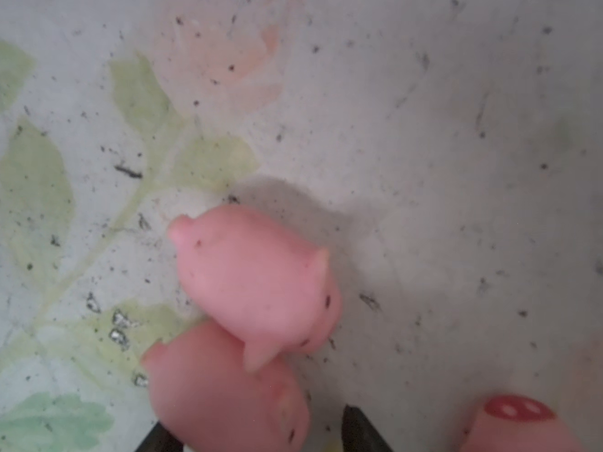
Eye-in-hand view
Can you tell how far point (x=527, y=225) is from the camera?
roughly 4 inches
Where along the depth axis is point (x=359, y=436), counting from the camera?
roughly 3 inches
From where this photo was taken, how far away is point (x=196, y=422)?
roughly 3 inches
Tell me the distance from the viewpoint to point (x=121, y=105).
roughly 4 inches
